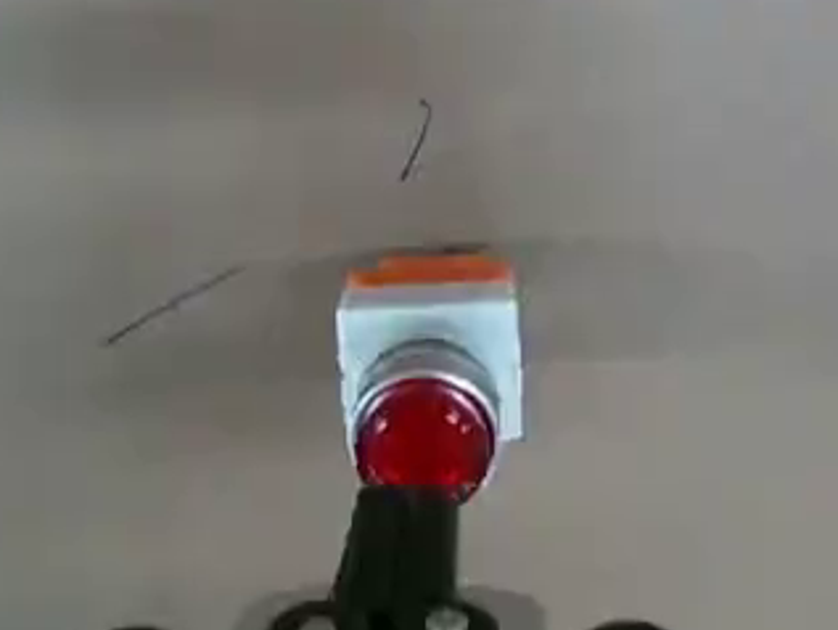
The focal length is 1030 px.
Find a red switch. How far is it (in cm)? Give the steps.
Pixel: (426, 408)
Edge pixels: (361, 423), (494, 448)
Span in pixels = sqrt((494 - 361)**2 + (448 - 423)**2) = 135 px
Actual span ~ 2.4 cm
Distance from the camera = focal length * actual span / span in pixels = 1030 * 2.4 / 135 = 18.3 cm
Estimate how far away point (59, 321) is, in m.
0.256
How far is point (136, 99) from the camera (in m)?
0.243
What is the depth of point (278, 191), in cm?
24.8
